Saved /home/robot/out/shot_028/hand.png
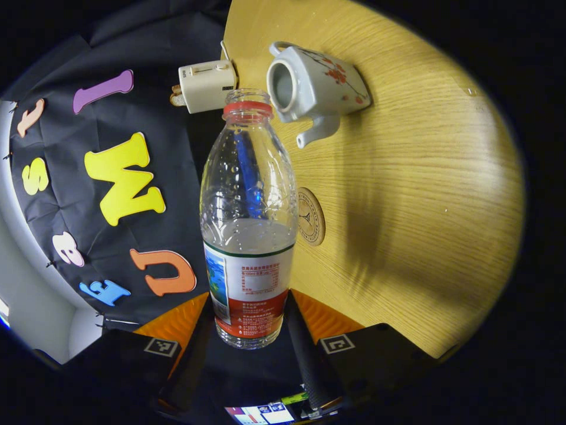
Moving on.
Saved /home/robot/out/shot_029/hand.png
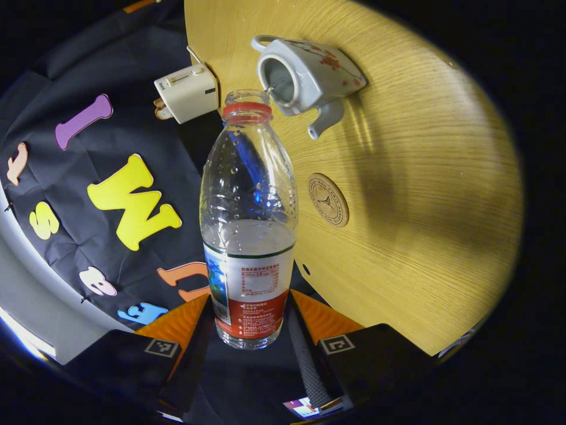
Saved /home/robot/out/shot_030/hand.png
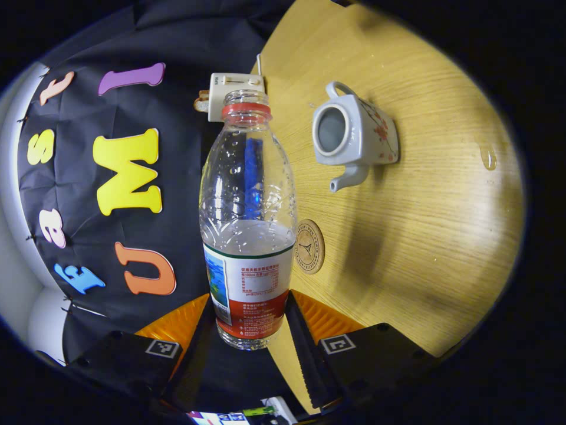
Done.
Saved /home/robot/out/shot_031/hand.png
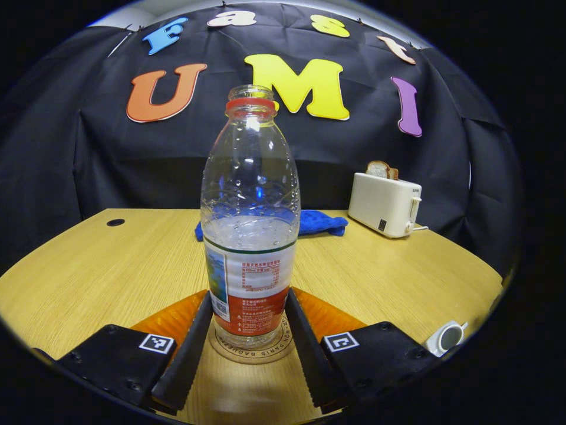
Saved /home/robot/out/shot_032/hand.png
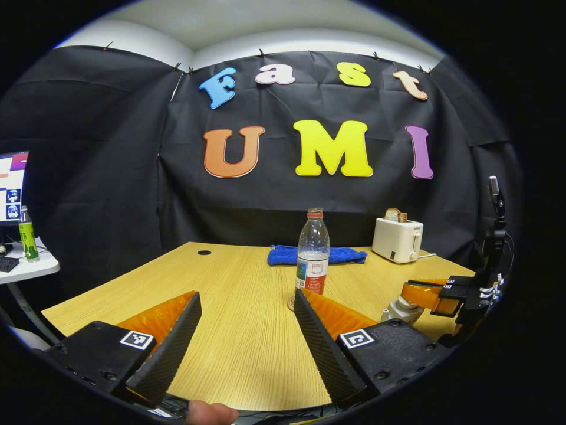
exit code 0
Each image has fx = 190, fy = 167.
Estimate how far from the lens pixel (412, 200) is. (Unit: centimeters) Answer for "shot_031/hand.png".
36.8
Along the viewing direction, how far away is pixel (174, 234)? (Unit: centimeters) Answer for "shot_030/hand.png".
56.7
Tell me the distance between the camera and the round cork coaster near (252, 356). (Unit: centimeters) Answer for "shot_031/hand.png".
11.0
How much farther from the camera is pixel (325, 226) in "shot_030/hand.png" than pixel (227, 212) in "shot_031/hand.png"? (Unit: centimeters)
17.1
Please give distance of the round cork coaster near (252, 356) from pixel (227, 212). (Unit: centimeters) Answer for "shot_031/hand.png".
13.6
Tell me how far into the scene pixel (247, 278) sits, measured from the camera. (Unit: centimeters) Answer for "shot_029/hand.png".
9.3
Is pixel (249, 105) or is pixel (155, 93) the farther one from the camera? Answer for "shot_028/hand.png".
pixel (155, 93)
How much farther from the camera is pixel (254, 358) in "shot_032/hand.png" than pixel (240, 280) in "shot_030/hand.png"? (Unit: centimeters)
8.2
